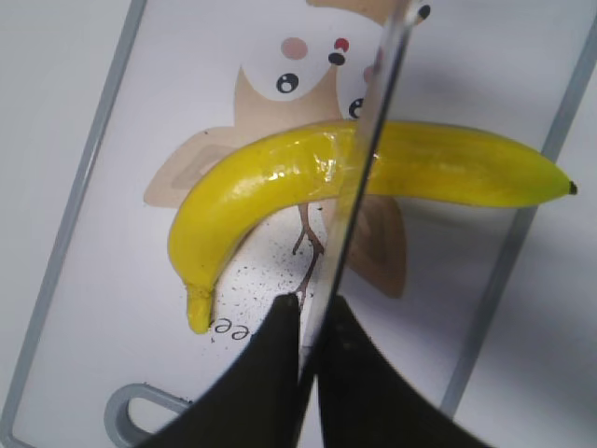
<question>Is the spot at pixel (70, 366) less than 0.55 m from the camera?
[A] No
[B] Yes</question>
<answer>B</answer>
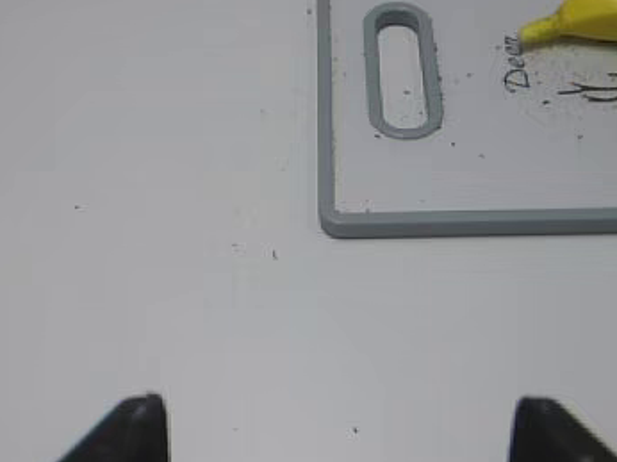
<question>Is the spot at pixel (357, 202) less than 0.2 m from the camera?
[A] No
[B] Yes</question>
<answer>A</answer>
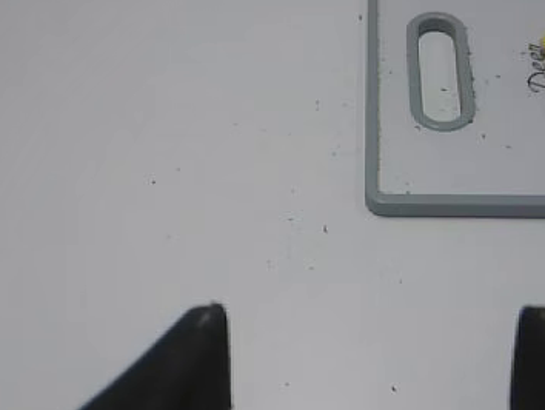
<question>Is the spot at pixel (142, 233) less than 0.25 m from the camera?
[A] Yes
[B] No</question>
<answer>B</answer>
